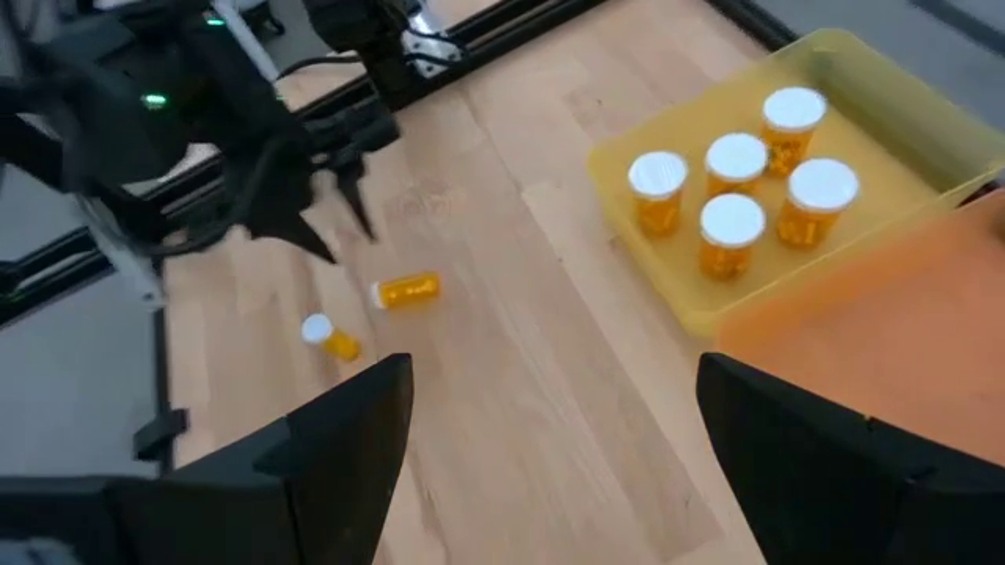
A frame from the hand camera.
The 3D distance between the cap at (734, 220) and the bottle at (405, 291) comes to 29.1 cm.
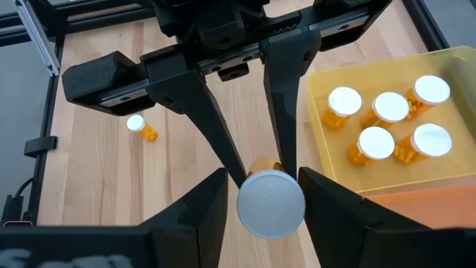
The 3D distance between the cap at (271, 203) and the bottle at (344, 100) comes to 29.9 cm.
